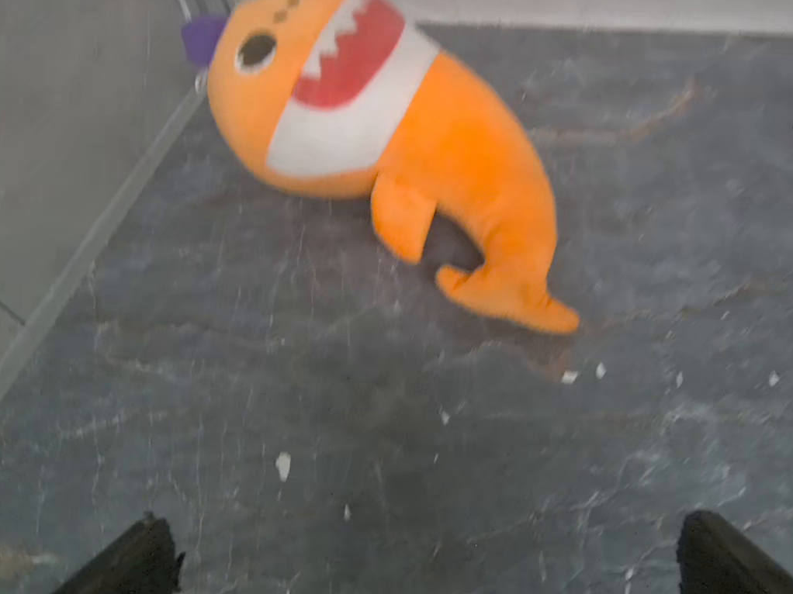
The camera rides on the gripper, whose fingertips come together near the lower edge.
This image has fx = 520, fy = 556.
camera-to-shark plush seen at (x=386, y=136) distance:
25.2 cm
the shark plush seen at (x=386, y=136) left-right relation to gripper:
left
